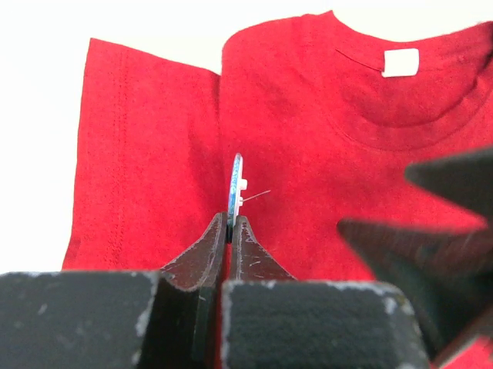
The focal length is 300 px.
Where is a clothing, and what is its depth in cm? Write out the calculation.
Position in the image: (327, 132)
Edges: (79, 135), (460, 151)
Size in pixels = √((460 − 79)² + (151 − 135)²) = 381 px
True size ≈ 31.6 cm
Distance = focal length × true size ÷ size in pixels = 300 × 31.6 ÷ 381 = 24.9 cm
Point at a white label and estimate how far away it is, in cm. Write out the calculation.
Position in the image: (401, 61)
Edges: (399, 50), (401, 76)
Size in pixels = √((401 − 399)² + (76 − 50)²) = 26 px
True size ≈ 2.1 cm
Distance = focal length × true size ÷ size in pixels = 300 × 2.1 ÷ 26 = 24.2 cm
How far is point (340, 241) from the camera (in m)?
0.256
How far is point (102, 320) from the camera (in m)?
0.031
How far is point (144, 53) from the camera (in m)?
0.211
